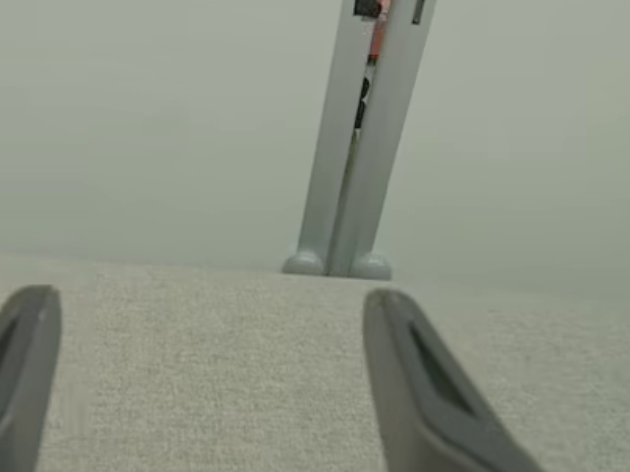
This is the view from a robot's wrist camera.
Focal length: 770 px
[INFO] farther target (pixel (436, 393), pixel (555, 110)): Pixel (555, 110).
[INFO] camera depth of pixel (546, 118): 75.8 centimetres.
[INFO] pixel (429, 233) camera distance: 79.3 centimetres.
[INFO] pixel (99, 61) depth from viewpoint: 65.1 centimetres.
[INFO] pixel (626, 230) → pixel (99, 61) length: 54.8 centimetres.
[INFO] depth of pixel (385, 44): 70.0 centimetres.
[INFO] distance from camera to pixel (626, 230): 83.0 centimetres.
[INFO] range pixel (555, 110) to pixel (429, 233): 16.0 centimetres.
